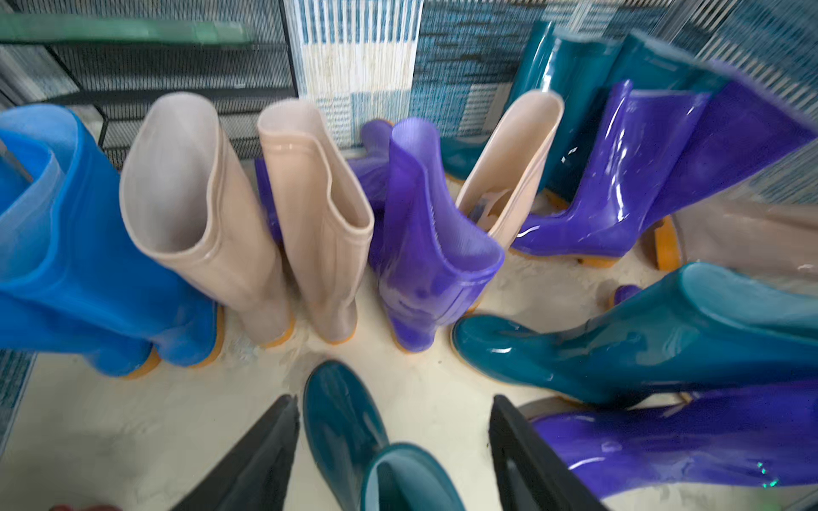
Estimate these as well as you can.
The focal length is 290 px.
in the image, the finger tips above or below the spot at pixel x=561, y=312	below
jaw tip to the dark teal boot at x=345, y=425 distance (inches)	11
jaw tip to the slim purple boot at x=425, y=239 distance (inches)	5
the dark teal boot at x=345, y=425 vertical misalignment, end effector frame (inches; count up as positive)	-9
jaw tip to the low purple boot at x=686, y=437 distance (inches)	14
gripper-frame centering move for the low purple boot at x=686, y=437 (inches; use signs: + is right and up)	11, -7
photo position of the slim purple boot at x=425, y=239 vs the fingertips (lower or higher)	higher
